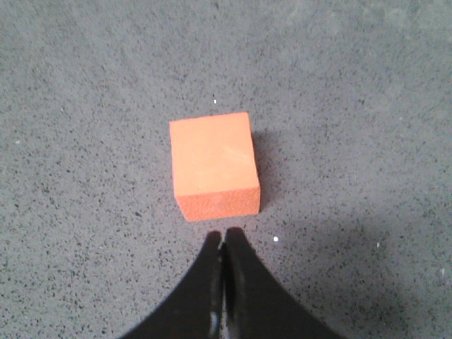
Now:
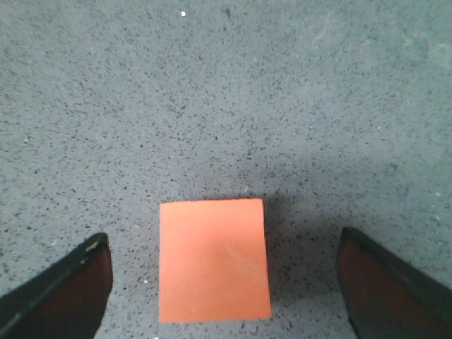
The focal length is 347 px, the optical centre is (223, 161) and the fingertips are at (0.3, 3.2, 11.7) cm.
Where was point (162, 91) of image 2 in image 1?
[167, 65]
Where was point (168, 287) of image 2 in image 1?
[180, 174]
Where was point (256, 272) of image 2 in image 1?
[245, 159]
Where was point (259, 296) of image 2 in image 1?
[249, 175]
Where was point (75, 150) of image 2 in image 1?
[100, 113]
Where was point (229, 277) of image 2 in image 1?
[225, 164]
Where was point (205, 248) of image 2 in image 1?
[205, 147]
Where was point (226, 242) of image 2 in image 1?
[221, 142]
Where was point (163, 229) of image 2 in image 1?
[173, 139]
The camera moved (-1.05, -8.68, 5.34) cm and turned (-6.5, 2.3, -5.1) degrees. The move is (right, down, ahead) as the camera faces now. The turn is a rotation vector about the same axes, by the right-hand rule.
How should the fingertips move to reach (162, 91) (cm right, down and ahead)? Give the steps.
Same point in image 1: (167, 65)
Lens distortion: small
Without the rotation = (167, 65) rotated by (6.5, -2.3, 5.1) degrees = (161, 15)
Parallax in y = 15 - 91 = -76 px
Pixels from centre = 15 - 161 = -146 px
Depth = (focal length · move down - pixels from centre · move ahead) / parallax = (347 · (-8.68) - (-146) · 5.34) / (-76) = (-3011.96 - (-779.64)) / (-76) = -2232.32 / (-76) = 29.4 cm
Right of the camera = (x - centre x) · depth / focal length = (162 - 223) · 29.4 / 347 = -5.2 cm
Down from the camera = (y - centre y) · depth / focal length = (91 - 161) · 29.4 / 347 = -5.9 cm
From the fingertips = (right, down, depth) - fingertips = (-5.2, -5.9, 29.4) - (0.3, 3.2, 11.7) = (-5.5, -9.1, 17.7) cm
Between the fingers? no
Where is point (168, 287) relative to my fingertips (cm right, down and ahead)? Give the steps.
Same point in image 1: (180, 174)
Lens distortion: small
Without the rotation = (180, 174) rotated by (6.5, -2.3, 5.1) degrees = (166, 130)
Parallax in y = 130 - 287 = -157 px
Pixels from centre = 130 - 161 = -31 px
Depth = (focal length · move down - pixels from centre · move ahead) / parallax = (347 · (-8.68) - (-31) · 5.34) / (-157) = (-3011.96 - (-165.54)) / (-157) = -2846.42 / (-157) = 18.1 cm
Right of the camera = (x - centre x) · depth / focal length = (168 - 223) · 18.1 / 347 = -2.9 cm
Down from the camera = (y - centre y) · depth / focal length = (287 - 161) · 18.1 / 347 = 6.6 cm
From the fingertips = (right, down, depth) - fingertips = (-2.9, 6.6, 18.1) - (0.3, 3.2, 11.7) = (-3.2, 3.4, 6.4) cm
Between the fingers? no
